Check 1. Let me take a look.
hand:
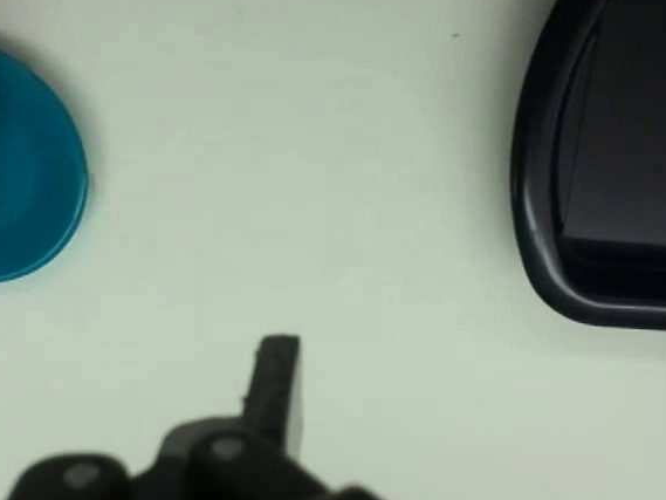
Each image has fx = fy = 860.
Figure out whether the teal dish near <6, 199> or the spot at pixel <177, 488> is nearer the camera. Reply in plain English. From the camera's viewpoint, the closer of the spot at pixel <177, 488> and the teal dish near <6, 199> is the spot at pixel <177, 488>.
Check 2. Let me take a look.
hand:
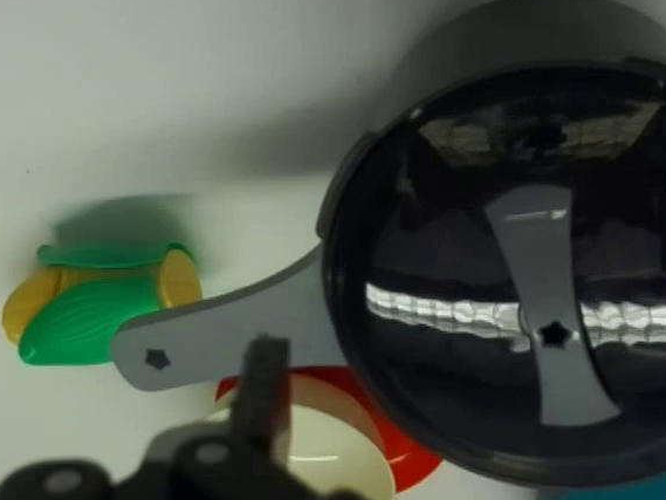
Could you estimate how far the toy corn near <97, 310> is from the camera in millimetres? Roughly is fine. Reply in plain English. Measured from the camera, the toy corn near <97, 310> is 288 millimetres away.
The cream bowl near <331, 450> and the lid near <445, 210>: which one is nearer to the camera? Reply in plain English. Depth-wise, of the cream bowl near <331, 450> and the lid near <445, 210>, the nearer is the lid.
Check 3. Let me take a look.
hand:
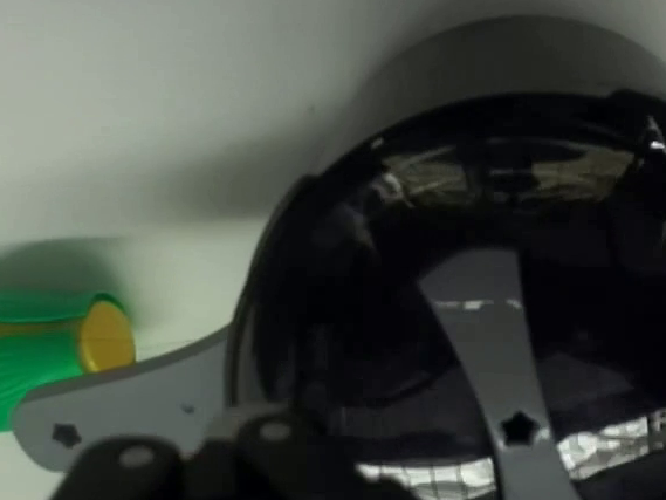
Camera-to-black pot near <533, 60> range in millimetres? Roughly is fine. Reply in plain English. In camera coordinates, the black pot near <533, 60> has a depth of 174 millimetres.
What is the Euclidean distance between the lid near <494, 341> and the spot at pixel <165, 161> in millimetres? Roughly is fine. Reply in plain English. The estimated distance from the spot at pixel <165, 161> to the lid near <494, 341> is 136 millimetres.
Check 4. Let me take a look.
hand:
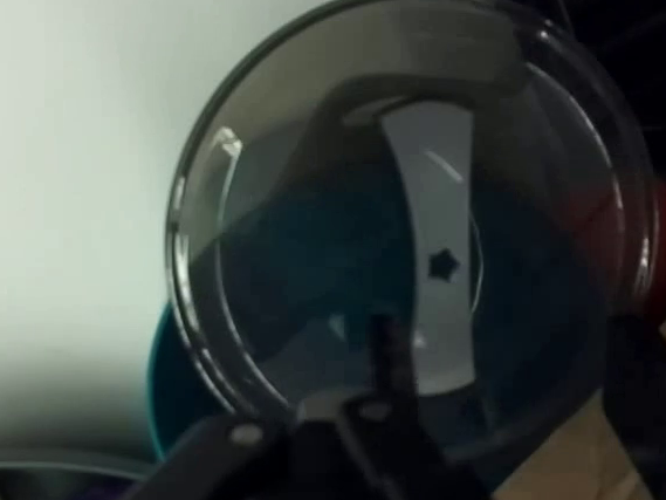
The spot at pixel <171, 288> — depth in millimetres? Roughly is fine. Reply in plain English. The range from the camera to the spot at pixel <171, 288> is 186 millimetres.
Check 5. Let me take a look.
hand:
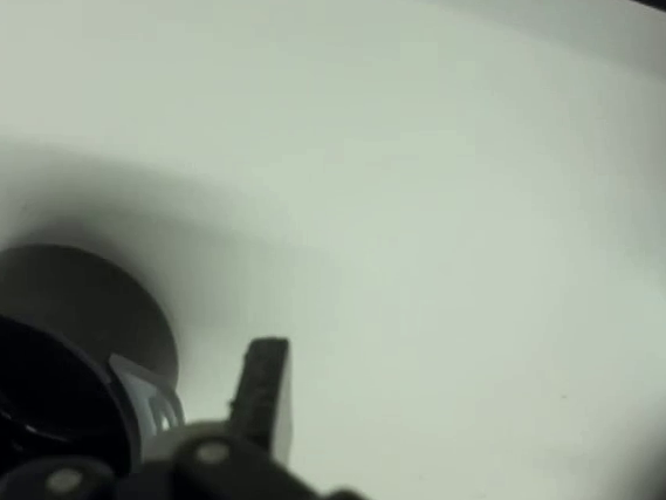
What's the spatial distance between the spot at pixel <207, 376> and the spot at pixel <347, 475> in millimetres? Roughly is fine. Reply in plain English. The straight-line distance between the spot at pixel <207, 376> and the spot at pixel <347, 475> is 88 millimetres.
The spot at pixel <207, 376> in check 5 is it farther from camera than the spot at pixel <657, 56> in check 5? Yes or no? Yes.
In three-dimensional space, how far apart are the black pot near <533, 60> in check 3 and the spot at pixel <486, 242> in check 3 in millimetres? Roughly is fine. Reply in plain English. distance from the black pot near <533, 60> in check 3 to the spot at pixel <486, 242> in check 3 is roughly 43 millimetres
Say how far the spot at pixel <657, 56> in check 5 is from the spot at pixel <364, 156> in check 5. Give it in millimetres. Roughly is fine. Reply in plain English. The segment joining the spot at pixel <657, 56> in check 5 and the spot at pixel <364, 156> in check 5 has a length of 126 millimetres.
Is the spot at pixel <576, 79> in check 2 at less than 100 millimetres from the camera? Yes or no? No.
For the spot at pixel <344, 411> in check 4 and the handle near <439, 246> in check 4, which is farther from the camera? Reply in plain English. Of the spot at pixel <344, 411> in check 4 and the handle near <439, 246> in check 4, the one farther from the camera is the handle near <439, 246> in check 4.
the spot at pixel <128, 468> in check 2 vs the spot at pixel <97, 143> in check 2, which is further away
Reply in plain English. Looking at the spot at pixel <128, 468> in check 2 and the spot at pixel <97, 143> in check 2, the one further back is the spot at pixel <128, 468> in check 2.
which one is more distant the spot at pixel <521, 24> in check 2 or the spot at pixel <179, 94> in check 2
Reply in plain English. Between the spot at pixel <521, 24> in check 2 and the spot at pixel <179, 94> in check 2, the more distant from the lens is the spot at pixel <179, 94> in check 2.
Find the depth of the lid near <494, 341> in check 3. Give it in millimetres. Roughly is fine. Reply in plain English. From where the picture was taken, the lid near <494, 341> in check 3 is about 160 millimetres away.
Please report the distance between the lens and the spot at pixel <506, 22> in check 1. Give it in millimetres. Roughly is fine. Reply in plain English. The estimated depth of the spot at pixel <506, 22> in check 1 from the camera is 326 millimetres.
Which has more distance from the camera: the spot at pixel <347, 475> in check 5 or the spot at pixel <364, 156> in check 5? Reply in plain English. In terms of distance to the camera, between the spot at pixel <364, 156> in check 5 and the spot at pixel <347, 475> in check 5 the larger belongs to the spot at pixel <347, 475> in check 5.
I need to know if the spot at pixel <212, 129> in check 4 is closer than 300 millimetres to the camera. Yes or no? Yes.
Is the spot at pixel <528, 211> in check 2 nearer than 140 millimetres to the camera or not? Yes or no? No.
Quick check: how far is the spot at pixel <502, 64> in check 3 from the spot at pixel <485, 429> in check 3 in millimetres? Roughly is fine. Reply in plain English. The estimated distance from the spot at pixel <485, 429> in check 3 to the spot at pixel <502, 64> in check 3 is 72 millimetres.
